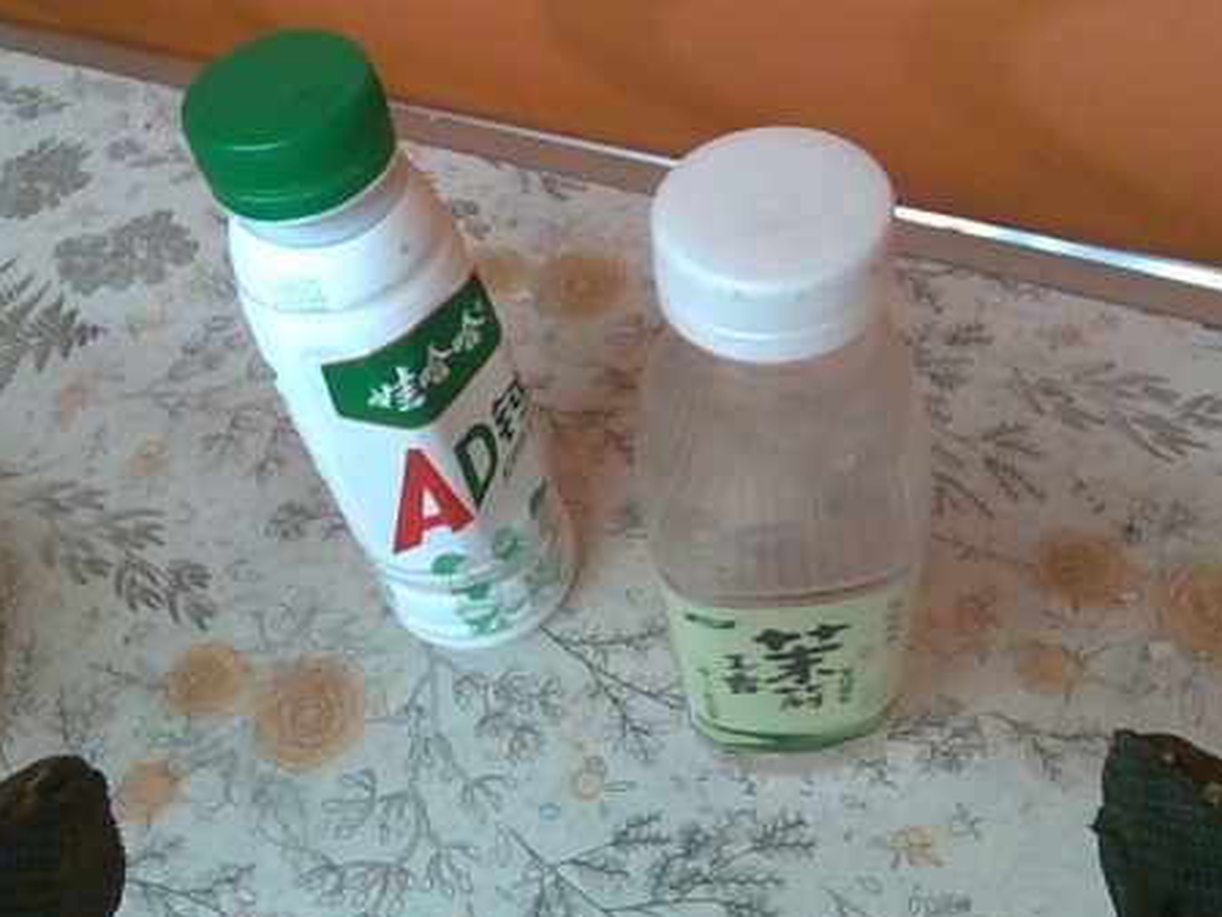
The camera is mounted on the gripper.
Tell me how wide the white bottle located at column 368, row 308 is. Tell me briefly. About 0.052 m.
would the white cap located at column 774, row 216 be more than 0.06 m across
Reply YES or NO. NO
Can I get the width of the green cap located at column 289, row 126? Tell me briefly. Somewhere near 0.038 m.
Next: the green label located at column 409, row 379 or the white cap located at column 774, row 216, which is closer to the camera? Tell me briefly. The white cap is nearer the lens.
